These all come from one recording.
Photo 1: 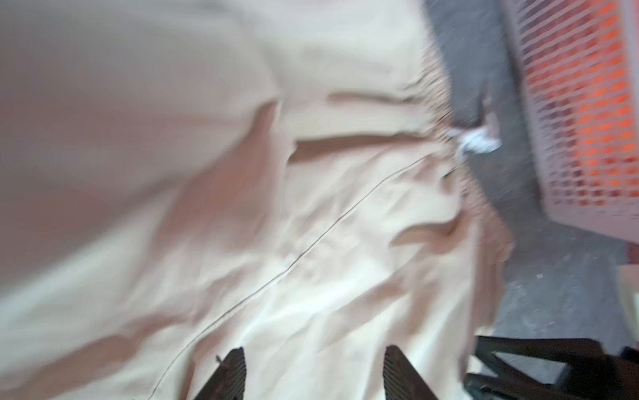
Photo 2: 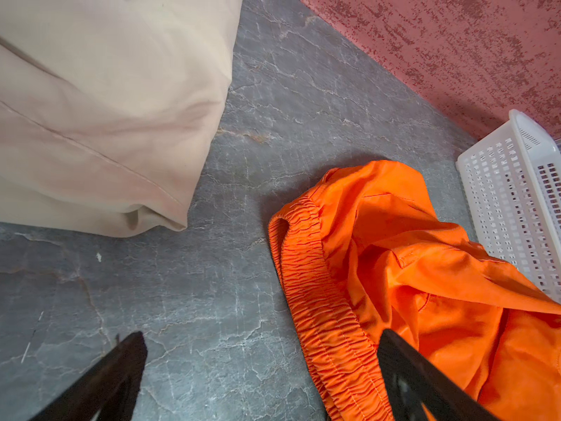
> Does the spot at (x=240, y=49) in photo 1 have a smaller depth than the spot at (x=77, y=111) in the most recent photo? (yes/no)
No
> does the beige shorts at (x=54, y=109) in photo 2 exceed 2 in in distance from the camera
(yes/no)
Yes
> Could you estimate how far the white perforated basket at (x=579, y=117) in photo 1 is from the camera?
11 in
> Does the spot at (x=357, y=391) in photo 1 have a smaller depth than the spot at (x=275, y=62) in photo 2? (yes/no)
Yes
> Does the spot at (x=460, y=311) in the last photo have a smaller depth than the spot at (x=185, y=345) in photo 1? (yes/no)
No
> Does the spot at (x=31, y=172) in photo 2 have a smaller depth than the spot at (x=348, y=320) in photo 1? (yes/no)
Yes
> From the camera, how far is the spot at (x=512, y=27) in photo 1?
13 in
